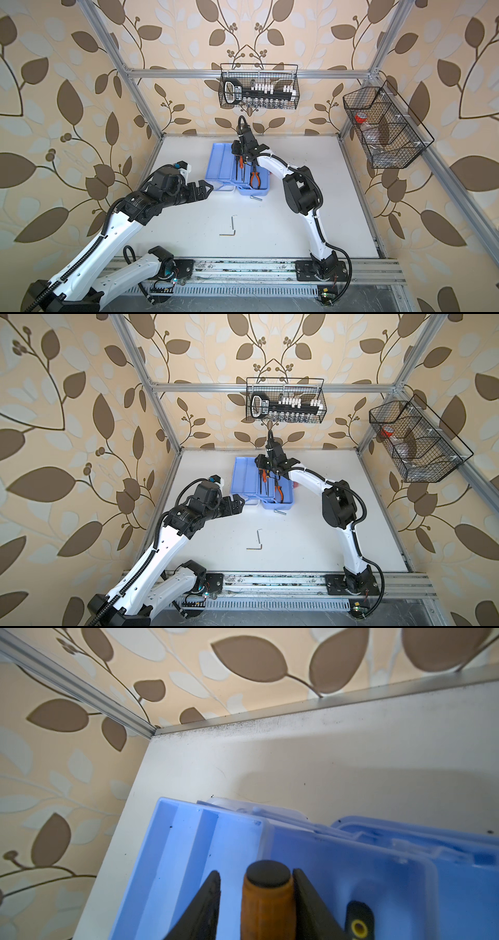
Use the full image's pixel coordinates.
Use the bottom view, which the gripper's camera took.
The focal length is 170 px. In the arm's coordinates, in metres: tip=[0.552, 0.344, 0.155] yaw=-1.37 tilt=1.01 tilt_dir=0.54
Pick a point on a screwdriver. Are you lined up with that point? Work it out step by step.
Screwdriver: at (267, 903)
Spot straight below the gripper: (253, 879)
Error right in the picture ≈ 0.016 m
Error up in the picture ≈ -0.007 m
Picture right, in the arm's axes = (cos(yaw), sin(yaw)) = (cos(-1.37), sin(-1.37)) = (0.199, -0.980)
Picture up, in the arm's axes = (-sin(yaw), cos(yaw)) = (0.980, 0.199)
Move = error right · picture right + error up · picture up = 0.016 · (0.199, -0.980) + (-0.007) · (0.980, 0.199) = (-0.004, -0.017) m
Target = tip + move = (0.552, 0.344) + (-0.004, -0.017) = (0.548, 0.327) m
Distance to move = √((-0.004)² + (-0.017)²) = 0.017 m
Lined up (within 0.02 m)? 0.017 < 0.02, so yes
